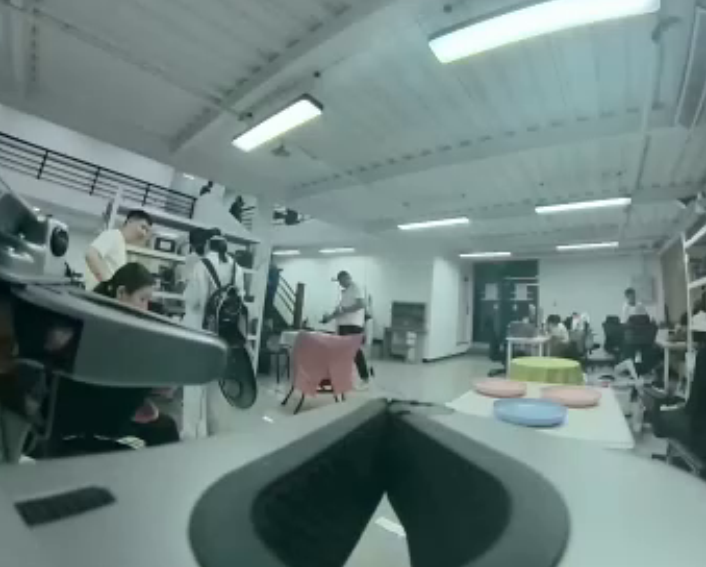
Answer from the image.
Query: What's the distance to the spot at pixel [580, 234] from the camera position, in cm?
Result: 482.5 cm
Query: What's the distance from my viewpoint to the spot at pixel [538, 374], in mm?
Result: 2271 mm
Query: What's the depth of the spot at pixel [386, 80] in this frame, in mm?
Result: 2211 mm
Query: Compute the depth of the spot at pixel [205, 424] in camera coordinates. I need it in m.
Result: 2.170 m
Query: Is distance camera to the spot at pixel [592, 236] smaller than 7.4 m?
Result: yes
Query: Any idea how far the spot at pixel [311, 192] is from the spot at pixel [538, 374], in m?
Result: 3.826 m
